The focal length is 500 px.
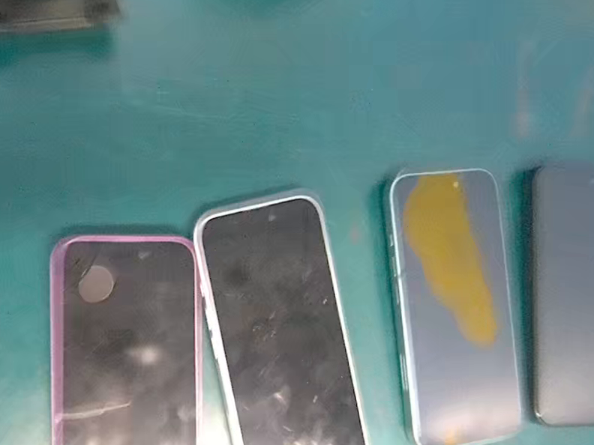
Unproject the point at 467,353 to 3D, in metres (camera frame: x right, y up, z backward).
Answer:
(0.088, -0.069, -0.320)

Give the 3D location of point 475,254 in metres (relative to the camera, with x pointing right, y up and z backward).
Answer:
(0.093, -0.017, -0.326)

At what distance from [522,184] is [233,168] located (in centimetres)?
17.9

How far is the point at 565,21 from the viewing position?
0.367 metres

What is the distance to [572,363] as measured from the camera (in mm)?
353

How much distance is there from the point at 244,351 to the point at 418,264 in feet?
0.362

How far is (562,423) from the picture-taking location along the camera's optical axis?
0.348 meters

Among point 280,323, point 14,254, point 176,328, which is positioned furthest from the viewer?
point 280,323

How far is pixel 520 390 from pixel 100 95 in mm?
284

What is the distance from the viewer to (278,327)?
267 millimetres

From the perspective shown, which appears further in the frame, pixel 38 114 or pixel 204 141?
pixel 204 141

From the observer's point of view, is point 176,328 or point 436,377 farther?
point 436,377

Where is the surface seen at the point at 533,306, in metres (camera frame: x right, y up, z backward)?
(0.129, -0.046, -0.345)

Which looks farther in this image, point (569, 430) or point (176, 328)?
point (569, 430)

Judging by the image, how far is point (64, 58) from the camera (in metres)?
0.224

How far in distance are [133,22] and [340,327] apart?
182mm

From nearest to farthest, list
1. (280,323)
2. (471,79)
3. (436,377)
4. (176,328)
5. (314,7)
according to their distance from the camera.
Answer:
1. (176,328)
2. (280,323)
3. (314,7)
4. (436,377)
5. (471,79)

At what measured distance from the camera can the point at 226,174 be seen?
0.260m

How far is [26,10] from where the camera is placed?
0.198 m

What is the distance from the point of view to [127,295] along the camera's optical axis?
23.1cm

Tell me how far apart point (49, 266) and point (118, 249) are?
0.034 metres

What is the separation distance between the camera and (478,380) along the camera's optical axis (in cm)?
32.2

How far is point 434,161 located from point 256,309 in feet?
0.434
